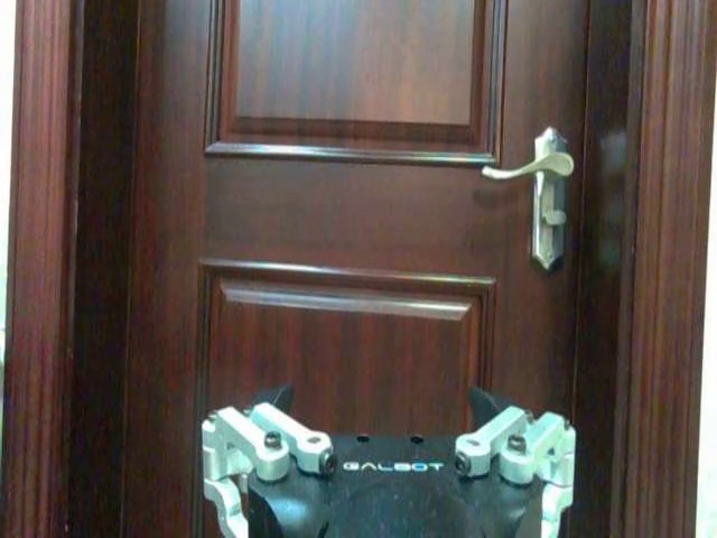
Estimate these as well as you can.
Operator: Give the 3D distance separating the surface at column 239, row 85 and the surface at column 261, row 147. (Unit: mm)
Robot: Roughly 84 millimeters in a straight line.
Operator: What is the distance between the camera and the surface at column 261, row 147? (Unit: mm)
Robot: The camera is 567 millimeters from the surface at column 261, row 147.
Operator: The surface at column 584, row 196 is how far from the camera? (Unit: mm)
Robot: Depth: 515 millimeters.
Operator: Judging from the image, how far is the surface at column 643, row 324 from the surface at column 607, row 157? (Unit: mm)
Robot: roughly 166 millimeters
